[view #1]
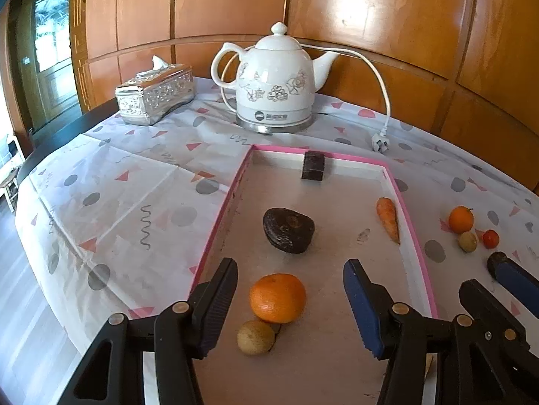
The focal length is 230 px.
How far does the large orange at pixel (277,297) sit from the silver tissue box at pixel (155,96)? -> I get 0.453 m.
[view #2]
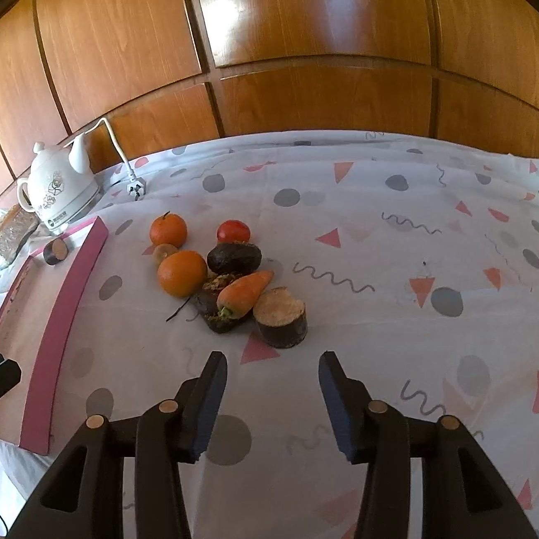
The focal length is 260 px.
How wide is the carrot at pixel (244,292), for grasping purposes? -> About 0.019 m, judging by the image.
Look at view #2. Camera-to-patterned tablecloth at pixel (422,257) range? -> Around 0.195 m.
